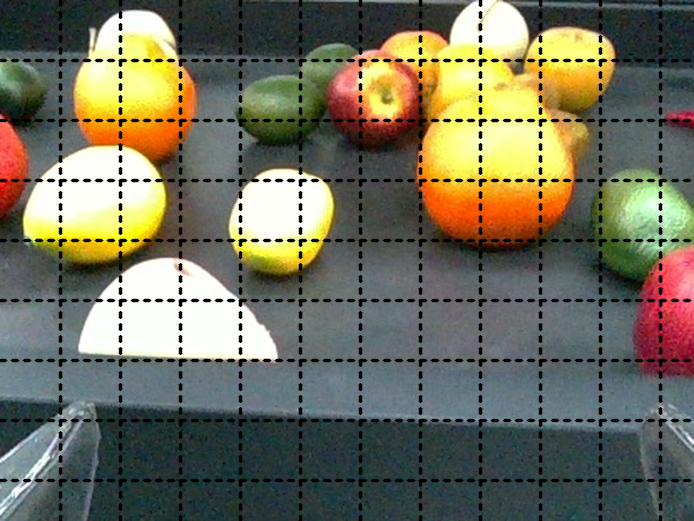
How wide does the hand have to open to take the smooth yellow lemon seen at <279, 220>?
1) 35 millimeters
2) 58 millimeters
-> 2
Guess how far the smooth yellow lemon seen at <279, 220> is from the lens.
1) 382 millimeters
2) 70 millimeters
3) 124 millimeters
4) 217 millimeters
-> 1
